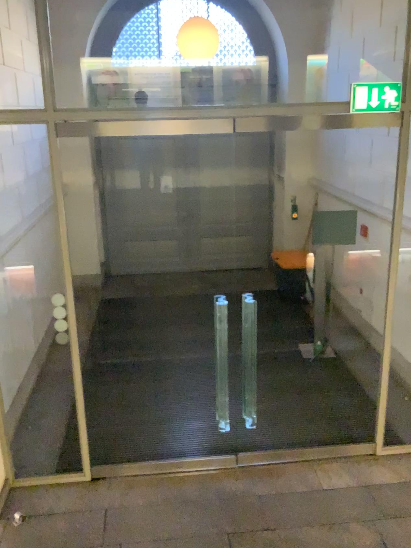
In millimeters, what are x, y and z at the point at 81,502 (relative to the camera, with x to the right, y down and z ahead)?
(-968, 1775, 4119)

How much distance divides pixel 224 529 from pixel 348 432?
1.62 meters

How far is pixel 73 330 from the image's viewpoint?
3.97 meters

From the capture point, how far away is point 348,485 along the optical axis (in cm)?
425

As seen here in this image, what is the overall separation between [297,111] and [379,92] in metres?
0.60

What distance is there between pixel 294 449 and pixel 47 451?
2187 mm

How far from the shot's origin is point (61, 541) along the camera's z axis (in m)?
3.76

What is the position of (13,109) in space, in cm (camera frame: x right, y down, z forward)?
(-136, -116, 363)

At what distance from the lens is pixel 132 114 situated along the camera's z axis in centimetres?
369

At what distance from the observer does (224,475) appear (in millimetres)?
4395

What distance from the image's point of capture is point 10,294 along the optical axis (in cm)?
496

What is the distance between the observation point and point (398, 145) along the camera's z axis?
389 cm

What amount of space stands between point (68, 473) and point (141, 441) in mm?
702

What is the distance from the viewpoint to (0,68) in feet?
15.5

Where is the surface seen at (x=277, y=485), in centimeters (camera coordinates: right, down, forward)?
(58, 171, 427)

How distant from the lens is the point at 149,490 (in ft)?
13.9
